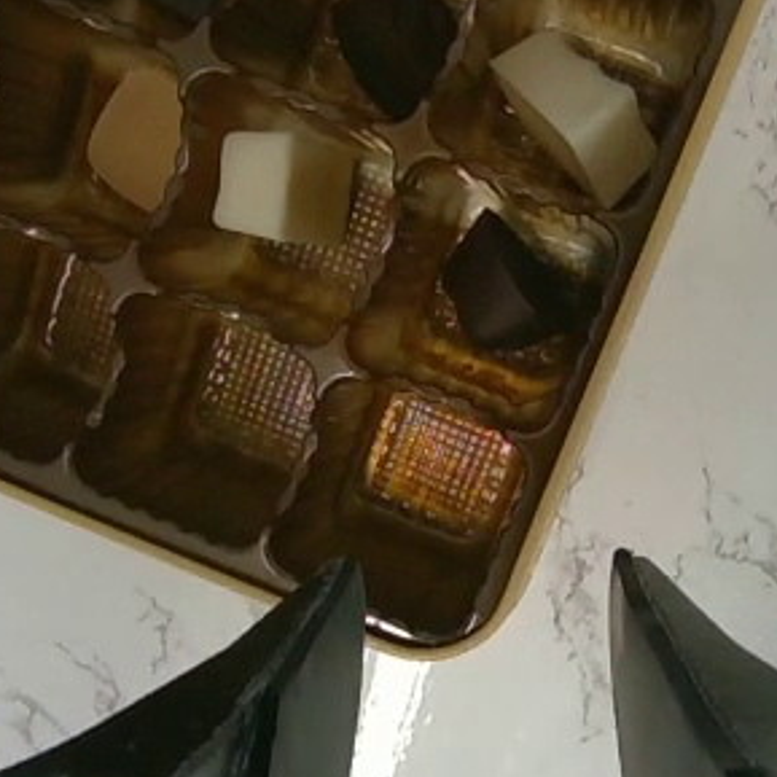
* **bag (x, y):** No bag visible
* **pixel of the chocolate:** (283, 181)
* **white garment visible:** No
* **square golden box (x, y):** (426, 461)
